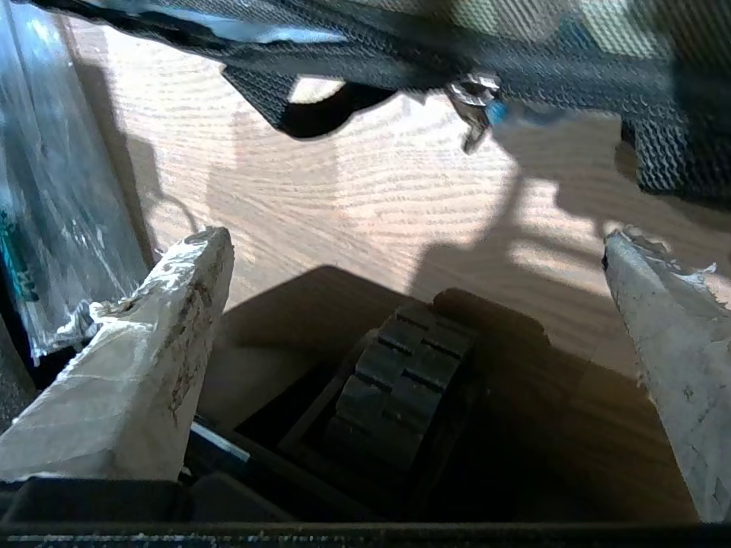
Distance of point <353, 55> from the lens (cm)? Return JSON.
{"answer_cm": 12.3}

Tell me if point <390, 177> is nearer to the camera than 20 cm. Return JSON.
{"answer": false}

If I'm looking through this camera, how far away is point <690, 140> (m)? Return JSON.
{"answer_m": 0.112}

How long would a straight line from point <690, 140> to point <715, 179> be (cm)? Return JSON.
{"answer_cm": 1.1}

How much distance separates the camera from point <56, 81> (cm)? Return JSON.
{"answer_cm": 43.1}

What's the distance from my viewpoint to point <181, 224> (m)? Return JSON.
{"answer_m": 0.484}

